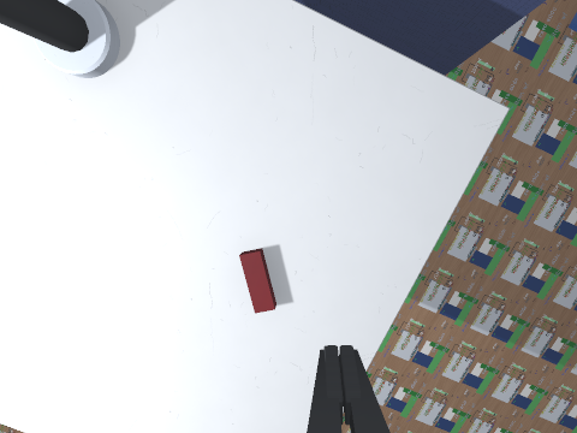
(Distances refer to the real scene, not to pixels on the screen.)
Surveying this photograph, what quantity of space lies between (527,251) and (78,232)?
5.005 ft

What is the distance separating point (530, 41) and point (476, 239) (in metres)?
0.782

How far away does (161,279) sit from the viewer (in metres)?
0.449

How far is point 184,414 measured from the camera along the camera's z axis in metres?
0.482

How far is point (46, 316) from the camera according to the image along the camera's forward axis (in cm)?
47.9

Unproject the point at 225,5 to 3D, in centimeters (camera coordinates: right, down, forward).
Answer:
(-7.0, -24.4, 38.2)

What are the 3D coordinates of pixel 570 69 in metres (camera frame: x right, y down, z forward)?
(1.084, -0.563, 1.104)

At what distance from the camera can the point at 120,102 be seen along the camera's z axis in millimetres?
415

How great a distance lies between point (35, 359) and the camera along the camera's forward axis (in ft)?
1.617

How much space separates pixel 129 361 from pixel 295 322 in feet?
0.828

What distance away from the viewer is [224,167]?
1.354 feet

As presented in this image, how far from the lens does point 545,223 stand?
1.201m

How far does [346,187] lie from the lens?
1.304 ft

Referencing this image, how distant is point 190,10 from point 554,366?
187.3 cm
